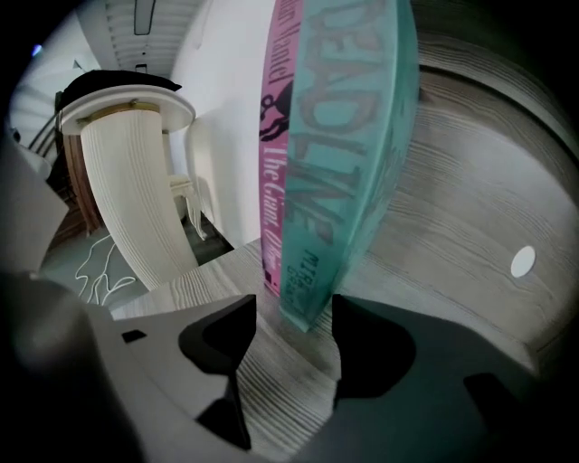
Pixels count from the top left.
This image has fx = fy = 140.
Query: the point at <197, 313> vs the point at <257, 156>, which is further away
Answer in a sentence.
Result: It's the point at <257, 156>.
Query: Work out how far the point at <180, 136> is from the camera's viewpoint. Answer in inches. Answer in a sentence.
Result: It's roughly 34 inches from the lens.
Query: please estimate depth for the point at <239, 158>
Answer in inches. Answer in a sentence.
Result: It's about 15 inches away.
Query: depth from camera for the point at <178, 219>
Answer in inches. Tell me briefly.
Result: Approximately 18 inches.
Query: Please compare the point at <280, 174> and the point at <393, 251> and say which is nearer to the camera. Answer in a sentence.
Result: The point at <280, 174> is closer to the camera.
